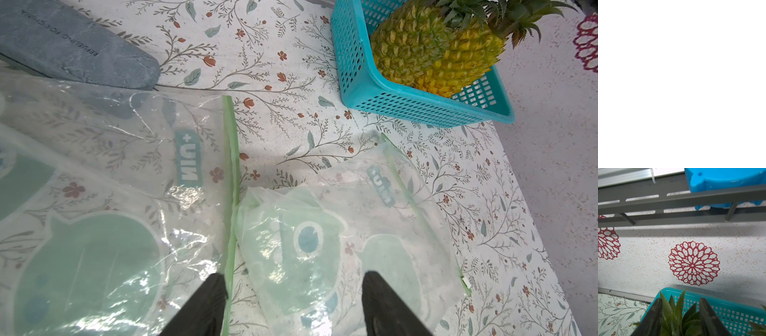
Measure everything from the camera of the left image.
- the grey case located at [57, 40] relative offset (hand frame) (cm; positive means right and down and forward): [-23, -8, +18]
